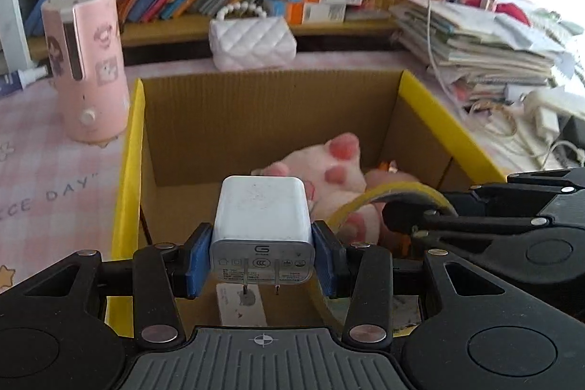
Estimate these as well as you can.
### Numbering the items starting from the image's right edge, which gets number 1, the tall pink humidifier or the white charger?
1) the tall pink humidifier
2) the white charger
2

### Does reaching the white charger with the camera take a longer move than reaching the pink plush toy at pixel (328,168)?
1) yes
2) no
2

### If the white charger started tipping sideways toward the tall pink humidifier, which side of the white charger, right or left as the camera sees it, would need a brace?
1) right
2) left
2

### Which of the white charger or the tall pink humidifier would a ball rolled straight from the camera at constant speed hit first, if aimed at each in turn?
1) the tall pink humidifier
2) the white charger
2

